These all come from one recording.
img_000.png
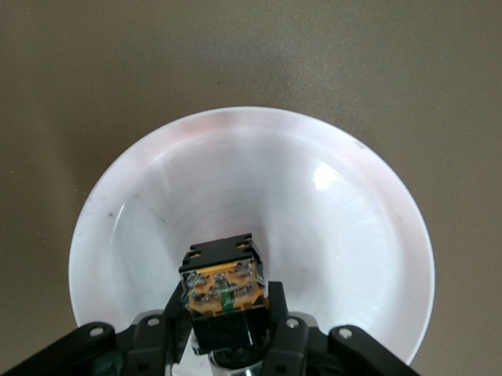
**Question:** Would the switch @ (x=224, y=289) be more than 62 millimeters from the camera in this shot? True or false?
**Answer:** true

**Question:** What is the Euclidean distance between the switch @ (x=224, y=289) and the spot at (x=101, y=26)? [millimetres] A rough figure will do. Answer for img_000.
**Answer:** 141 millimeters

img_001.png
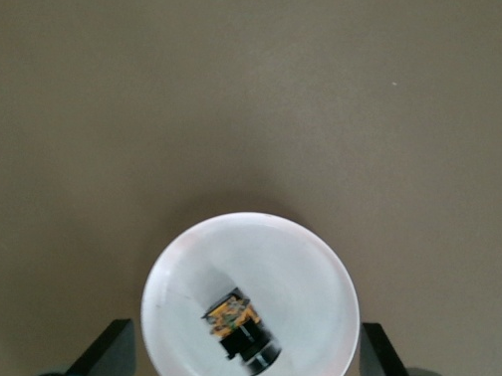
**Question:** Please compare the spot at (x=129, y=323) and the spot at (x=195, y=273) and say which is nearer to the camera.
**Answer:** the spot at (x=129, y=323)

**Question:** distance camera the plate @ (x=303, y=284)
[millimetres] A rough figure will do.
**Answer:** 332 millimeters

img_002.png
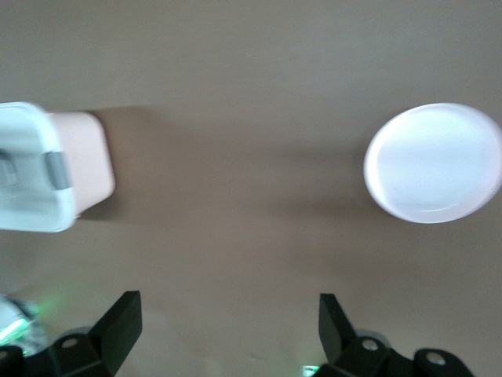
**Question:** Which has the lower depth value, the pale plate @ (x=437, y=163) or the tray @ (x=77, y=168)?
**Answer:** the pale plate

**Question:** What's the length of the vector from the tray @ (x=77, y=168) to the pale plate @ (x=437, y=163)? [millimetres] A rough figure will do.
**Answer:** 620 millimeters

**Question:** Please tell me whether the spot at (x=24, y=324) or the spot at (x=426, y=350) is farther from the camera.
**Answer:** the spot at (x=24, y=324)

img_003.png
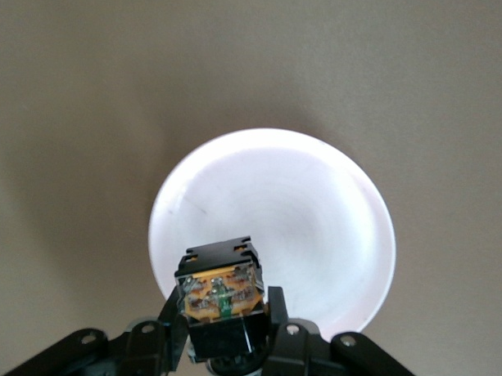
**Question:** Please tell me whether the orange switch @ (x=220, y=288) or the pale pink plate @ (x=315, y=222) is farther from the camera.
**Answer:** the pale pink plate

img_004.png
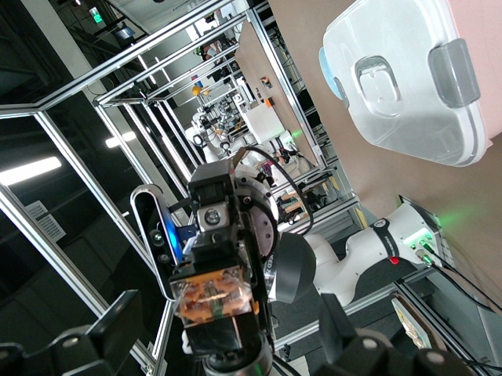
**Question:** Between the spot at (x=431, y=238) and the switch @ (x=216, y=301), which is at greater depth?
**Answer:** the spot at (x=431, y=238)

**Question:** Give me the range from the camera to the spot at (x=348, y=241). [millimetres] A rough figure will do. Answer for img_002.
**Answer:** 550 millimeters

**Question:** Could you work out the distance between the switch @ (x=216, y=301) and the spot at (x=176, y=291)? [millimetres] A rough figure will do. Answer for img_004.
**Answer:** 28 millimeters

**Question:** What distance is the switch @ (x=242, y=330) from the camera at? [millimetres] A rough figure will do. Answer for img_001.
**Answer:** 311 millimeters

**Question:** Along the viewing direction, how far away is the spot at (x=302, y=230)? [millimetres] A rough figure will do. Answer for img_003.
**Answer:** 246 millimeters

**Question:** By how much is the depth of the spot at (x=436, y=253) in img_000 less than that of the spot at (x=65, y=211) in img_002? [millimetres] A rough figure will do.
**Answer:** 379 millimeters

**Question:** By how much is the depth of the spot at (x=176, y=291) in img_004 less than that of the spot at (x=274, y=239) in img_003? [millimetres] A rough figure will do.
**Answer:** 46 millimeters

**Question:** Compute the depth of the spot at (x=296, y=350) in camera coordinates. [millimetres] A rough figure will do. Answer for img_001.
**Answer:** 337 millimeters

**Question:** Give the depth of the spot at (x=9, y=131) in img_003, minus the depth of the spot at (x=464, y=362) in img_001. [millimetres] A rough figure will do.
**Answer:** -50 millimeters

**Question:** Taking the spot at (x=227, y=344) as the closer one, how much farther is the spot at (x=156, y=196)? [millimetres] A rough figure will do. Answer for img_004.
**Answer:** 72 millimeters

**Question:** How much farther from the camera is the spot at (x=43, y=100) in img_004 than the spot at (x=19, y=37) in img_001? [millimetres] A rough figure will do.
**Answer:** 1058 millimeters

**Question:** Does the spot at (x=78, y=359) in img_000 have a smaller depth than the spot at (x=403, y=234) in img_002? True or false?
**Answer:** true

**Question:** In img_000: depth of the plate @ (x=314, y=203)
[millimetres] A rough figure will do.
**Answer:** 159 millimeters

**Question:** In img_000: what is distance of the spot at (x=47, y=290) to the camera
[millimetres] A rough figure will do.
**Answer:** 179 millimeters

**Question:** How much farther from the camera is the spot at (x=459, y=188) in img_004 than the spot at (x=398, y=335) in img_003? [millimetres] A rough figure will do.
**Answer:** 397 millimeters

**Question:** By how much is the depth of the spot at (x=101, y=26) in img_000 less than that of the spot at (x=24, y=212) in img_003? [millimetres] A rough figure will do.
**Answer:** 138 millimeters

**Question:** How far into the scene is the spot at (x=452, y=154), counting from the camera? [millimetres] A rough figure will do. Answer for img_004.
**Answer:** 360 millimeters

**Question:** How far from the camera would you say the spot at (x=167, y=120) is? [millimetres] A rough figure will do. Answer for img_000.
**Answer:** 158 millimeters

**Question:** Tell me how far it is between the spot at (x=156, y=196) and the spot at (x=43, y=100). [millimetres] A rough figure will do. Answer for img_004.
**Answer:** 1503 millimeters

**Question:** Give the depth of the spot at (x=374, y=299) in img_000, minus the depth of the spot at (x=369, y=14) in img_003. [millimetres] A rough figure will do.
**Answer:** -48 millimeters

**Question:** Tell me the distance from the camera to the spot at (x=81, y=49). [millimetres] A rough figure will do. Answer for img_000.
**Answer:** 152 millimeters

